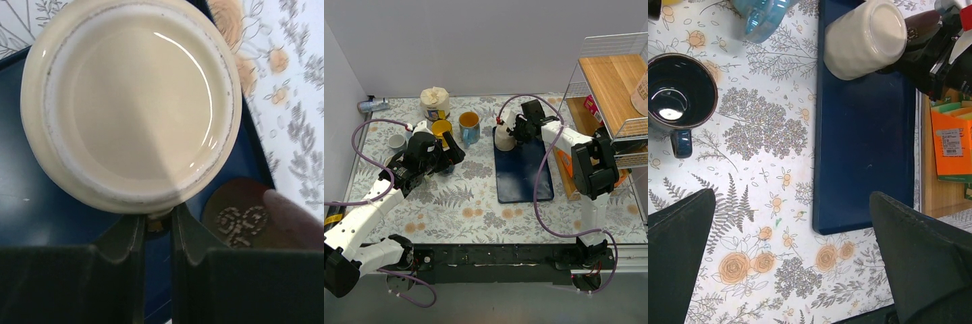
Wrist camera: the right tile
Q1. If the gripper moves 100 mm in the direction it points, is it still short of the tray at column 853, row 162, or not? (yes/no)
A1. yes

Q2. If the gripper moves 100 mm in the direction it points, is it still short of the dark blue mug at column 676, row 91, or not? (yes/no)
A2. yes

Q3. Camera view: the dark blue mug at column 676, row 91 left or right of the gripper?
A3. left

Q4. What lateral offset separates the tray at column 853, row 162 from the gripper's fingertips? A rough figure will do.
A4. right by 96 mm

